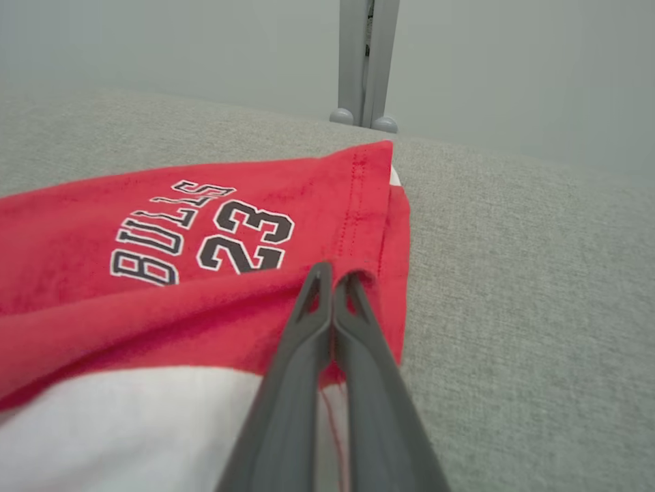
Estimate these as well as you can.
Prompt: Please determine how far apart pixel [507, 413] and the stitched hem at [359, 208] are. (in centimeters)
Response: approximately 9.4 centimeters

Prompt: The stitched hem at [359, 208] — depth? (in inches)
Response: approximately 6.0 inches

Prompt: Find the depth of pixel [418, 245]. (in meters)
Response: approximately 0.156 meters

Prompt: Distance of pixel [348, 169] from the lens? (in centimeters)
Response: approximately 16.3 centimeters

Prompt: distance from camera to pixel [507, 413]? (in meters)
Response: approximately 0.107 meters

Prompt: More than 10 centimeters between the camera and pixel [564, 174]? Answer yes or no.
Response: yes

